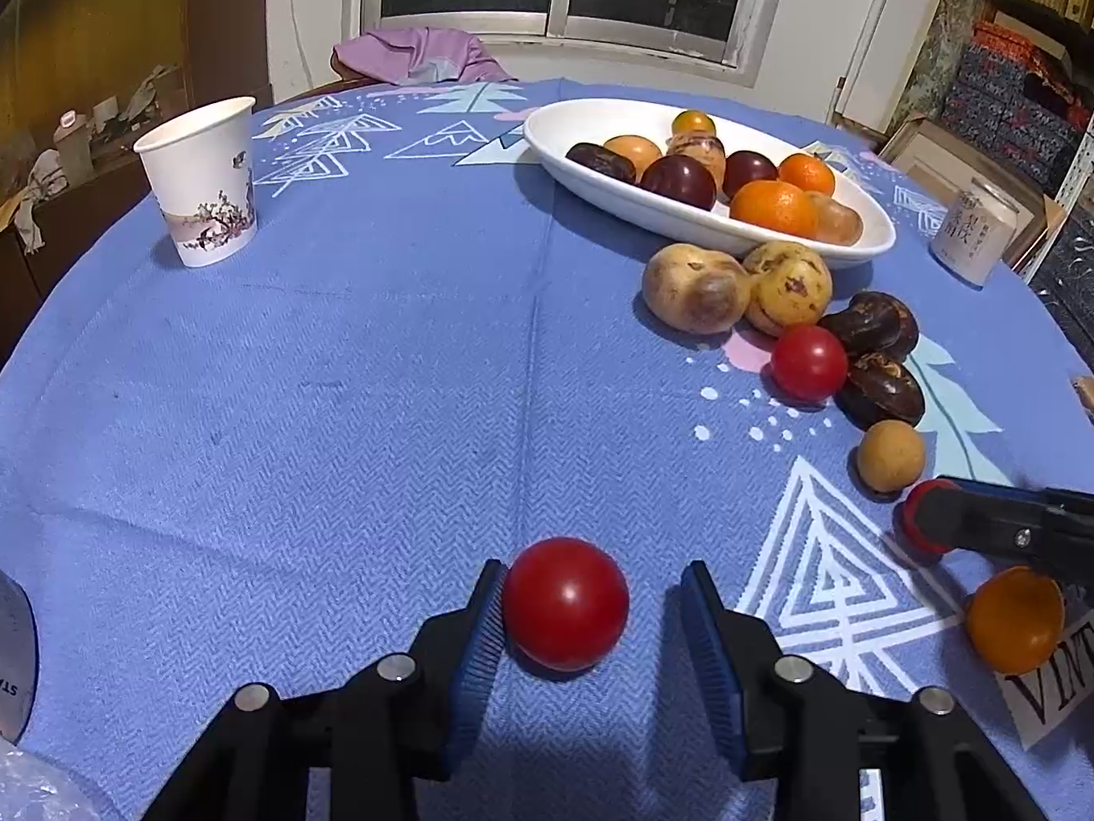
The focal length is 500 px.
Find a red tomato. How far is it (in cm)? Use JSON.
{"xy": [567, 603], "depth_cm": 10.1}
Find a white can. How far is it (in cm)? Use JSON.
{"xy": [969, 233], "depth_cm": 30.5}
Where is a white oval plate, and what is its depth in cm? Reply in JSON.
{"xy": [580, 120], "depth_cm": 31.6}
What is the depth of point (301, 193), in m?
0.255
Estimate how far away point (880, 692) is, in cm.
12.0
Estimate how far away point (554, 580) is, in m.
0.103
